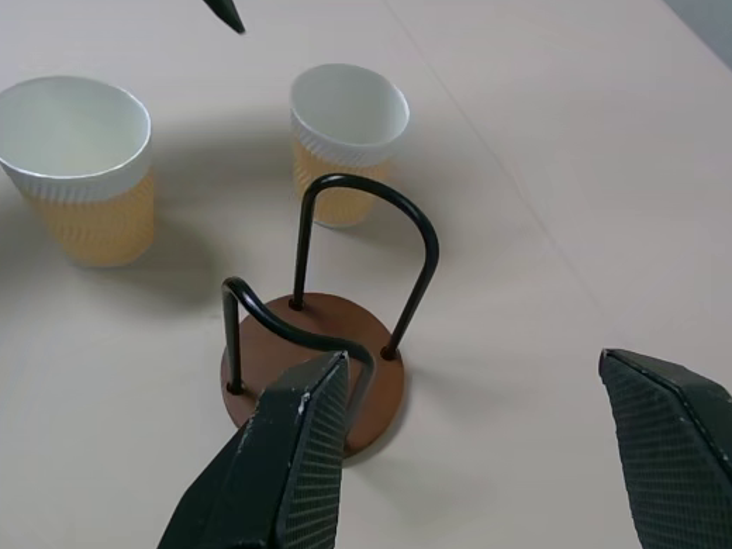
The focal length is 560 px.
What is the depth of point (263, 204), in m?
0.38
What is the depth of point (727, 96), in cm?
60.7
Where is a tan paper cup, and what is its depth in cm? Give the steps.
Pixel: (68, 138)
Edges: (30, 204), (149, 115)
Size in pixels = √((149 - 30)² + (204 - 115)²) = 149 px
Actual size ≈ 7.4 cm
Distance from the camera = focal length · actual size / size in pixels = 560 · 7.4 / 149 = 27.8 cm
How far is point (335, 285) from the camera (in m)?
0.36
